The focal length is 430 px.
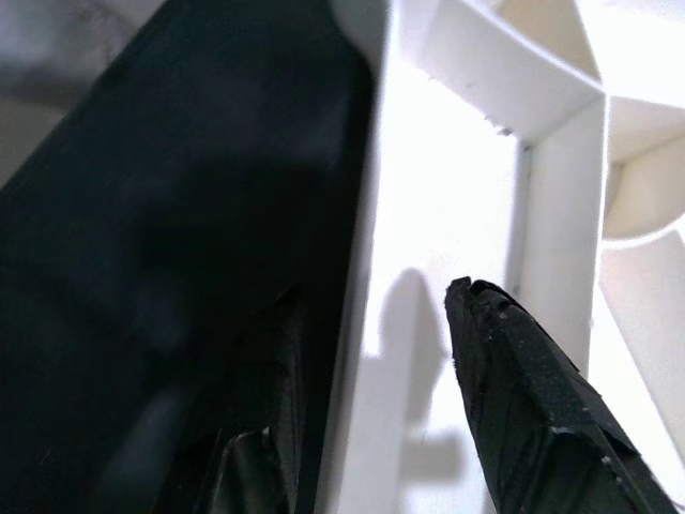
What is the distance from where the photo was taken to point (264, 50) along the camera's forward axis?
139 mm

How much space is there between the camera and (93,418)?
0.305 feet

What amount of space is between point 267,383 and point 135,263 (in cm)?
5.5

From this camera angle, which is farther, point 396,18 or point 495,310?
point 396,18

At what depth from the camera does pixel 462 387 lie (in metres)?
0.094

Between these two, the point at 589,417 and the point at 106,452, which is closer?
the point at 589,417

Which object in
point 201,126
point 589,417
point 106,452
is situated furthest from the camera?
point 201,126

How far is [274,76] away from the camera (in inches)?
5.52

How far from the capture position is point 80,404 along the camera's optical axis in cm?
9.3

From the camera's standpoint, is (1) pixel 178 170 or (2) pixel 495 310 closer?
(2) pixel 495 310

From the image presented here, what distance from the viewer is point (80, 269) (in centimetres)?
10.1

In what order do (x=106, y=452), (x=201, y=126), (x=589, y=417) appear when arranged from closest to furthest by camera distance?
(x=589, y=417) < (x=106, y=452) < (x=201, y=126)

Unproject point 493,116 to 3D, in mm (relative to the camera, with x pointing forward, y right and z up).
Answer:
(159, 58, 51)

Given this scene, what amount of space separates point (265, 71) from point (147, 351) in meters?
0.093

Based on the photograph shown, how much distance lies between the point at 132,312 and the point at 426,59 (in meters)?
0.119

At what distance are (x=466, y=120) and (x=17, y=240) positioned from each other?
140mm

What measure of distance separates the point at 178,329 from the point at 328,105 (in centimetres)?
8.7

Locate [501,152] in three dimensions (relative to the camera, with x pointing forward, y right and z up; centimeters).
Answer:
(16.0, 6.1, 3.8)

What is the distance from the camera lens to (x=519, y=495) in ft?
0.220

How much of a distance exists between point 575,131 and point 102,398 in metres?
0.167

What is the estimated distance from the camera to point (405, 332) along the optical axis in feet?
0.408

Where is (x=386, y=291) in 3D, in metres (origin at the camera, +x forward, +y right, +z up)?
(0.124, 0.014, -0.011)

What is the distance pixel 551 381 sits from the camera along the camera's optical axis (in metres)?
0.066
